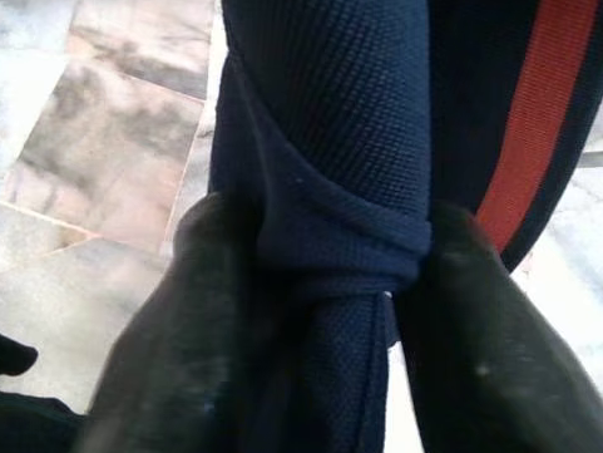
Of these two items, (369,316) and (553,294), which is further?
(553,294)

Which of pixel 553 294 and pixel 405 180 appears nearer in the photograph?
pixel 405 180

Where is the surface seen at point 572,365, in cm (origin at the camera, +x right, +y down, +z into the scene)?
(3.4, 1.7, 6.5)

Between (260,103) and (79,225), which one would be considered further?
(79,225)

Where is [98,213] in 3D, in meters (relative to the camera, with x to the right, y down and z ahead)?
(-0.334, -0.020, 0.815)

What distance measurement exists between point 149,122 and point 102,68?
0.548 feet

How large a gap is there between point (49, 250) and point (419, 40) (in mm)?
833

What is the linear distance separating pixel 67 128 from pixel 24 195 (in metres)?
0.144

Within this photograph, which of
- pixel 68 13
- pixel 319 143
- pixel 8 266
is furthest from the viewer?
pixel 68 13

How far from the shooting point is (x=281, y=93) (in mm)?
62

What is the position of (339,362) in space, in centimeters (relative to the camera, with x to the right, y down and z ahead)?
(0.5, 1.9, 7.1)

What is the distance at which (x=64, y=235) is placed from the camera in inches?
31.29

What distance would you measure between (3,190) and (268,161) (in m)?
0.912

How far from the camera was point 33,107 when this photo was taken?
90.2cm

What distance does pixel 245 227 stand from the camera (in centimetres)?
7.7

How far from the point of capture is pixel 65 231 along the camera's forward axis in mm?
798

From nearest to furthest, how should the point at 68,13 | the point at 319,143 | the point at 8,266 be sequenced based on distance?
the point at 319,143
the point at 8,266
the point at 68,13

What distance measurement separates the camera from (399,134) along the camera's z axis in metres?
0.063

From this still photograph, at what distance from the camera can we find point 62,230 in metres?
0.799

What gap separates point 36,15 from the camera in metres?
0.998

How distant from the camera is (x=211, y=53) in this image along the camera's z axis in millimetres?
983

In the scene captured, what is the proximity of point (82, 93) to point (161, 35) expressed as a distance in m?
0.201
